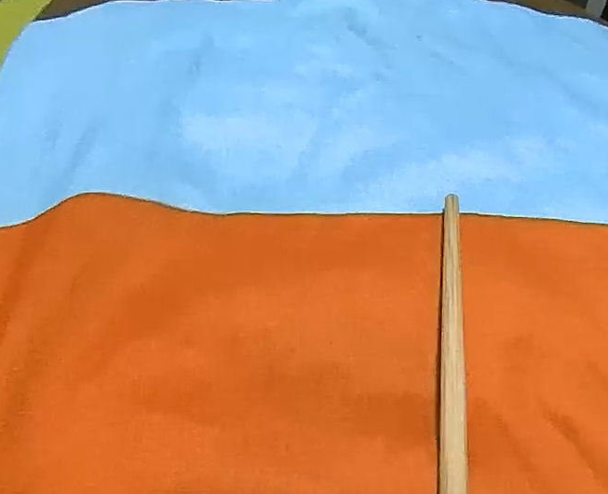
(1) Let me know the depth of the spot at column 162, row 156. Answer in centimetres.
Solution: That's 18.4 centimetres.
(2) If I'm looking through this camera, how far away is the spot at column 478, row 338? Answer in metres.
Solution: Roughly 0.148 metres from the viewpoint.
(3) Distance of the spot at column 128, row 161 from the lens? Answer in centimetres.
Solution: Roughly 18.1 centimetres from the viewpoint.
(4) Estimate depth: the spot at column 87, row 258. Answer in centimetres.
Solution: About 15.7 centimetres.
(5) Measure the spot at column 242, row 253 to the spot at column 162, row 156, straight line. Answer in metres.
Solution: approx 0.048 metres
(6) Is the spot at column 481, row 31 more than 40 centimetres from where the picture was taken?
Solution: nope
